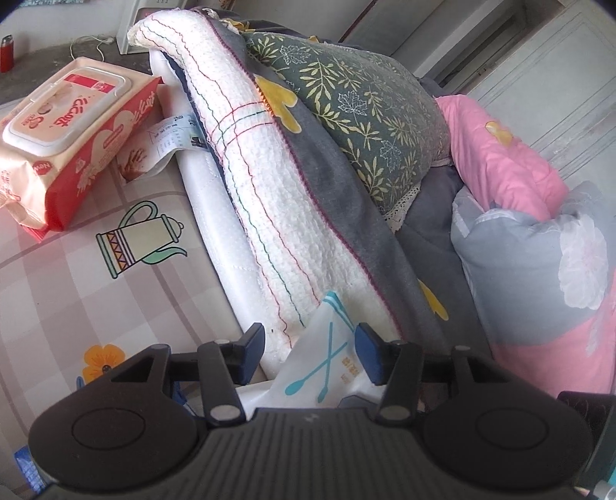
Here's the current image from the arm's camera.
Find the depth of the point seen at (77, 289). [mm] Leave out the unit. 143
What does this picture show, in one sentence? It shows a black gripper at a white packet with blue utensil graphics, with a plaid surface on one side and patterned cushions on the other.
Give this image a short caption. Gripper over a white packet near cushions
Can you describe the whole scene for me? A black two-jawed gripper is at the bottom of the frame, with a white packet showing blue crossed utensils between its jaws. A plaid surface with a teapot print is on the left, with a red and peach wipes-style pack on it. A white towel-like cloth with colored stitching runs up the middle, and floral, pink and grey cushions sit on grey fabric to the right.
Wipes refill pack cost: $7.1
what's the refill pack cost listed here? The wipes refill pack is listed at $7.1.
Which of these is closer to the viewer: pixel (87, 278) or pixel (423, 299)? pixel (87, 278)
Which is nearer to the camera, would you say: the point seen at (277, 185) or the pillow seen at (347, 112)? point seen at (277, 185)
